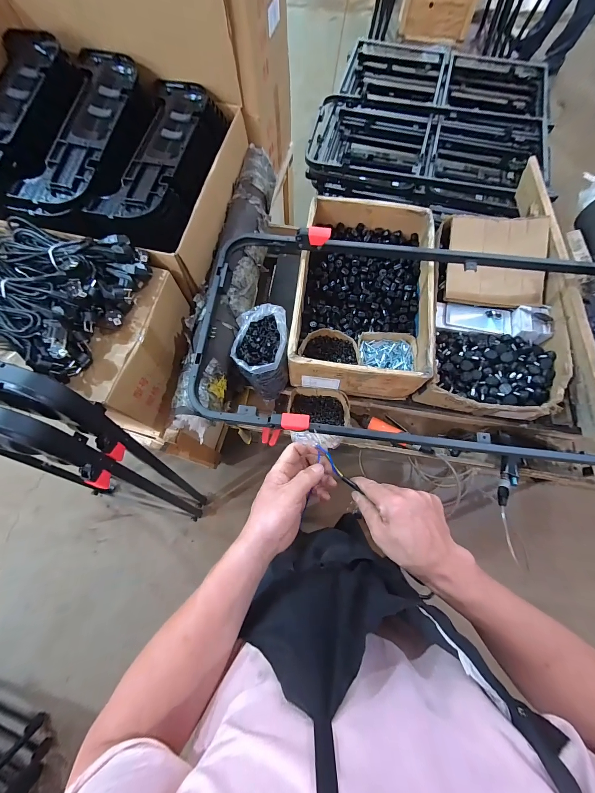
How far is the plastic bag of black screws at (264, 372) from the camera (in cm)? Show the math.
Edge pixels: (267, 303), (267, 400)
Physical size ≈ 25.8 cm
Apparent size = 400 - 303 = 97 px
Focal length ≈ 300 px
Distance = focal length · physical size / apparent size = 300 · 25.8 / 97 = 79.8 cm
